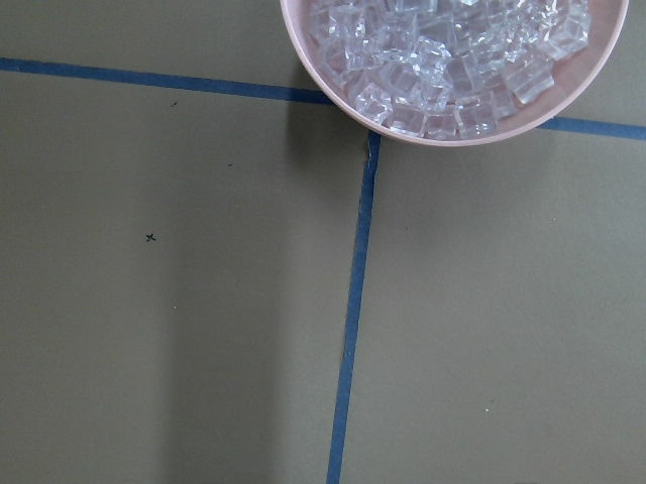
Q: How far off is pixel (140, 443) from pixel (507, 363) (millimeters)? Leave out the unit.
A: 299
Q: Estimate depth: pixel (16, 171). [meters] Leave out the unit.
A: 0.375
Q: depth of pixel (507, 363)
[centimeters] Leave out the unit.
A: 36.7
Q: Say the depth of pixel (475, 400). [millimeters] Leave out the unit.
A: 368
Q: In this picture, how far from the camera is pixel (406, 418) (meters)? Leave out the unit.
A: 0.370
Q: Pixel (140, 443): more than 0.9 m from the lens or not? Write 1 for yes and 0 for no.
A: 0
